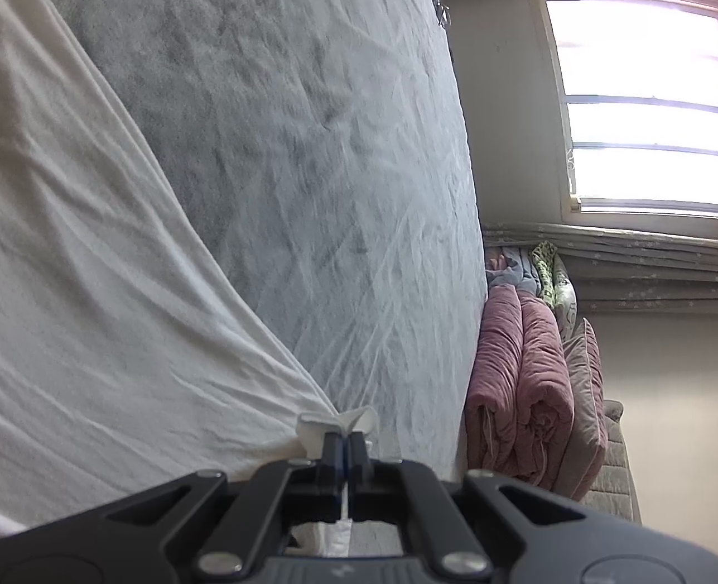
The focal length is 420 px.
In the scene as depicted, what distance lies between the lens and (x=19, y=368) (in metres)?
0.103

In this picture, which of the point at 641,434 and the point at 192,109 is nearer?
the point at 192,109

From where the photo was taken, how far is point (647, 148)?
207.6 cm

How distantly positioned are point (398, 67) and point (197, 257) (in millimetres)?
537

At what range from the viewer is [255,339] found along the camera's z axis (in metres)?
0.231

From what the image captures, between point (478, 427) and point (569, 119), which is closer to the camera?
point (478, 427)

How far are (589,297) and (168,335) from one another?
9.064 feet

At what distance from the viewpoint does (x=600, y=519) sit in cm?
6.3

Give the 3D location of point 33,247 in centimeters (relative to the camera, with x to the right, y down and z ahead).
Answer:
(-11.0, -1.9, 11.0)

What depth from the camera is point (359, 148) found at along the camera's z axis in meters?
0.414

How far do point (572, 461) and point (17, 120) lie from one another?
1.334 meters

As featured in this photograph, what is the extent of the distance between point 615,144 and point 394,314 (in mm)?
2492

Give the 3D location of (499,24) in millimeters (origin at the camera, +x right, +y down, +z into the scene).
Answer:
(808, -1557, 1938)

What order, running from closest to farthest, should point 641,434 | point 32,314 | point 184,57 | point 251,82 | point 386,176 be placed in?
point 32,314 < point 184,57 < point 251,82 < point 386,176 < point 641,434

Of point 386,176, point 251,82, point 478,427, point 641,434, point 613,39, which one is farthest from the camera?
point 613,39

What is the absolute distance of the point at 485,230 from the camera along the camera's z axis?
7.723ft

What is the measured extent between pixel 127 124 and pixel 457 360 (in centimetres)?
87.7

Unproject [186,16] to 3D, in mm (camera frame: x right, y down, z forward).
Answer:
(-93, -159, 182)

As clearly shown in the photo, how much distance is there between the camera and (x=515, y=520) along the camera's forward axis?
0.068 metres

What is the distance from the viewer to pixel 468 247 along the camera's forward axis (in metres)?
1.161

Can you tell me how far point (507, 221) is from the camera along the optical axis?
242.0cm

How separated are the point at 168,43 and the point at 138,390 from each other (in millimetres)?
174

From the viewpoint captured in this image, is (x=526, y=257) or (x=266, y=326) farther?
(x=526, y=257)
